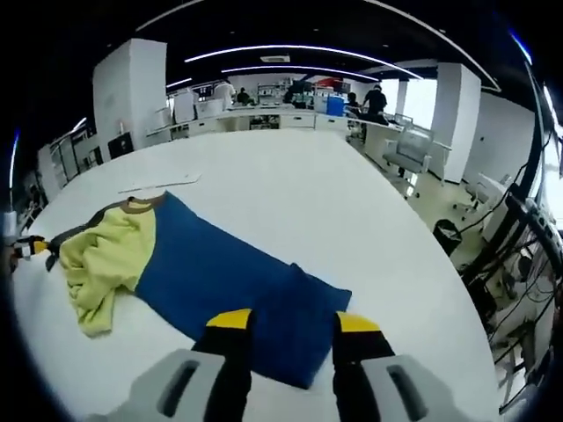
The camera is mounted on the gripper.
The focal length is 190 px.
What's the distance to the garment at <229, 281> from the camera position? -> 184 millimeters.
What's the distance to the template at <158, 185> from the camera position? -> 376 millimeters.
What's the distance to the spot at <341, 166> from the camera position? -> 461 millimeters.
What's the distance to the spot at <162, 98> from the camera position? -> 1950 millimeters.
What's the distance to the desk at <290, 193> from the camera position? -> 335 millimeters.
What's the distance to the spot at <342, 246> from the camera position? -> 233 millimeters.
